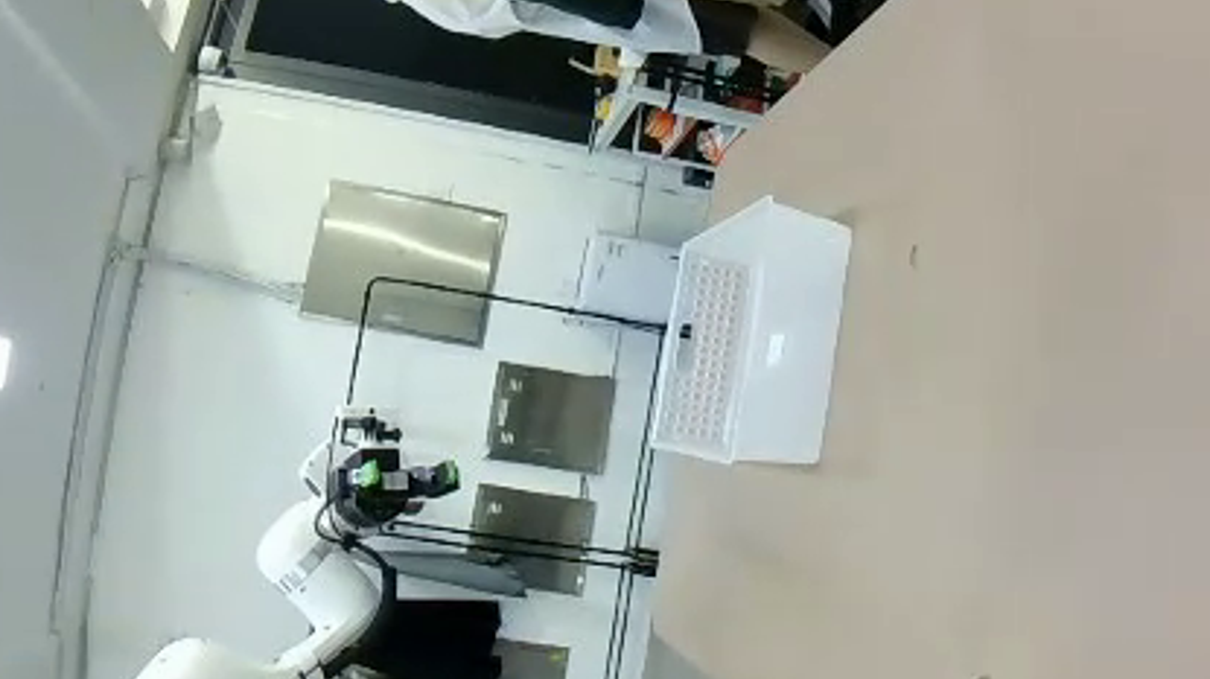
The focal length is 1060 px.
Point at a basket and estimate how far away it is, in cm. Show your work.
Pixel: (759, 339)
Opposite edges: (734, 462), (772, 203)
Span in pixels = √((772 − 734)² + (462 − 203)²) = 262 px
Physical span ≈ 19.8 cm
Depth = focal length × physical span / span in pixels = 1060 × 19.8 / 262 = 80.1 cm
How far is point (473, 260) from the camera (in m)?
4.360
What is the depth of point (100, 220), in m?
3.635
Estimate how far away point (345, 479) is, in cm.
122.4
